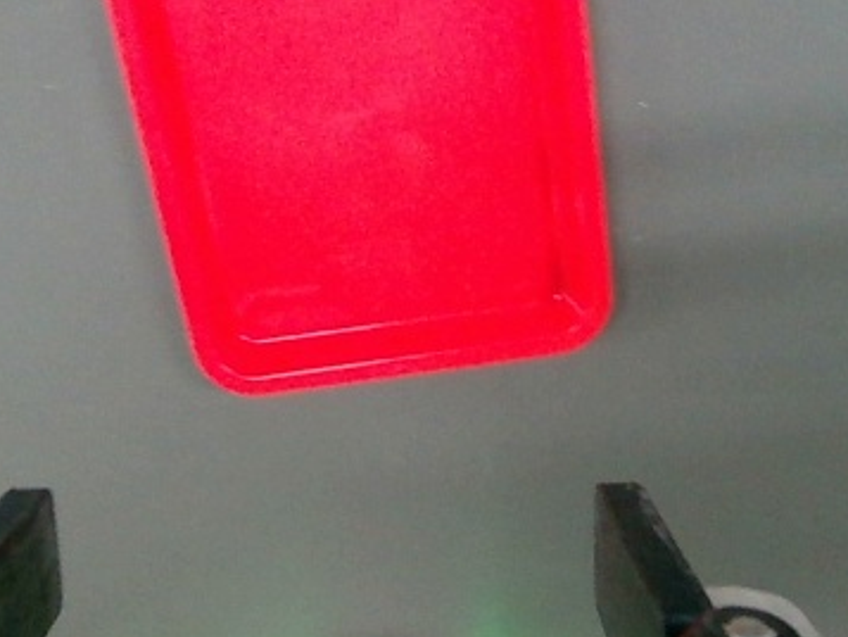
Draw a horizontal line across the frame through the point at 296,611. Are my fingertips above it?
Yes

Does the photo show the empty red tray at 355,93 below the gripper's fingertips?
No

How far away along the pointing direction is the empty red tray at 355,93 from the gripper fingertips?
Roughly 407 mm

